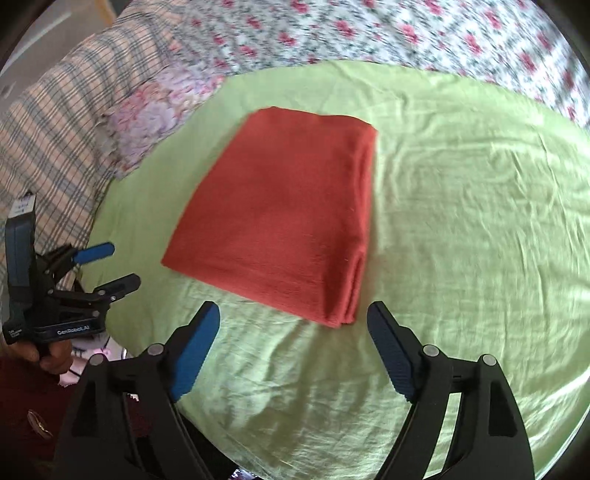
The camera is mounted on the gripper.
d_depth(the spot at (408,193), the spot at (386,267)): 4cm
distance camera to the spot at (261,298): 22cm
the spot at (239,312) vs the spot at (397,142) farther: the spot at (397,142)
lens-to-spot at (284,342) distance: 21cm
